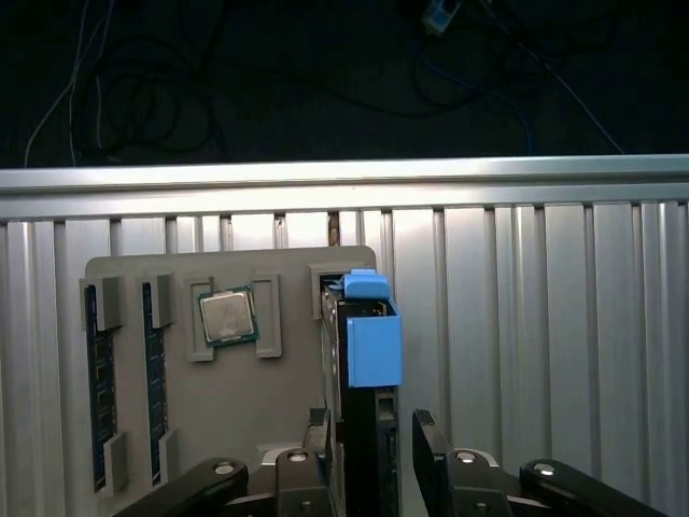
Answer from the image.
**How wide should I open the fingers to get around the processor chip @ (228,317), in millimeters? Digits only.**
35

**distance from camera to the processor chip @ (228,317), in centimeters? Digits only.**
29

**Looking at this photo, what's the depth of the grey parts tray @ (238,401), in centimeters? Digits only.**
31

